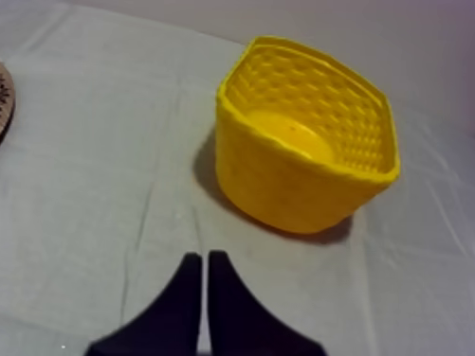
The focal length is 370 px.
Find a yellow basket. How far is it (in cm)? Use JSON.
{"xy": [307, 160], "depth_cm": 27.3}
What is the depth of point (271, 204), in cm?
32.2
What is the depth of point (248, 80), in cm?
42.2
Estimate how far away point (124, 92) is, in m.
0.43
